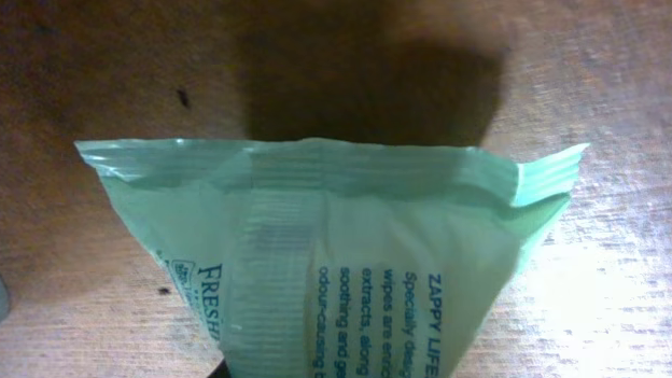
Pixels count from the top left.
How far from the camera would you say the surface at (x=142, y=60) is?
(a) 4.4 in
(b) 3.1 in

(b) 3.1 in

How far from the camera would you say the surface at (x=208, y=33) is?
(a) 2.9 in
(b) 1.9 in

(a) 2.9 in

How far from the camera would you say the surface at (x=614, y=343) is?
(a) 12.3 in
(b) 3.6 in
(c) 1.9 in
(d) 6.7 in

(b) 3.6 in

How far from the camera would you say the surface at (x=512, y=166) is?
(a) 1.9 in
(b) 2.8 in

(b) 2.8 in

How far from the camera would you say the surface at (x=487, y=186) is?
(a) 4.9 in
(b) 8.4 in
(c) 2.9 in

(c) 2.9 in

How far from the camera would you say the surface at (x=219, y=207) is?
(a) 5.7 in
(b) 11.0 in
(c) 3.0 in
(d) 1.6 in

(c) 3.0 in

